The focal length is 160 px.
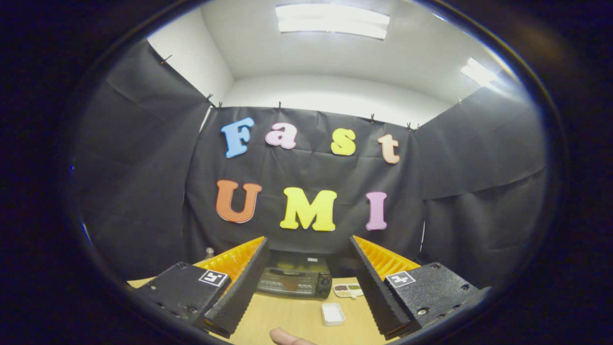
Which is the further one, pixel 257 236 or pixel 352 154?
pixel 352 154

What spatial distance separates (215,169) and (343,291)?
1245mm

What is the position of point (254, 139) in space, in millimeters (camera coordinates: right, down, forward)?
(-393, -289, 1145)

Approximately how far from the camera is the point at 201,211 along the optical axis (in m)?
0.939

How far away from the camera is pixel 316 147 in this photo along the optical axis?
1139 mm

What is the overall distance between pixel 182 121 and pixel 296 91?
146.7 cm

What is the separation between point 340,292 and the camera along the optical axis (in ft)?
1.895

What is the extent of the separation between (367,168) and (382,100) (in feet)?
4.530

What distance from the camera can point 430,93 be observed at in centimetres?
174.5

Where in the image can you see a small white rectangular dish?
(332, 313)

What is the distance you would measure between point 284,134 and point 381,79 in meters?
2.016

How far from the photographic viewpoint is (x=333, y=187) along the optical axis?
3.448 feet

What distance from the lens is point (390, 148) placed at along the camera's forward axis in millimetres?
1141

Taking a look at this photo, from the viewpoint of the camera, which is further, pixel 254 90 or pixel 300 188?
pixel 254 90

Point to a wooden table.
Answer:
(297, 317)

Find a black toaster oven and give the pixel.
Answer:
[294,280]

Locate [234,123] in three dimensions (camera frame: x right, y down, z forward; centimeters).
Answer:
(-59.8, -46.8, 117.5)

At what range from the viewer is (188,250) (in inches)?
32.80

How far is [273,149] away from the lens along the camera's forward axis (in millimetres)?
1123
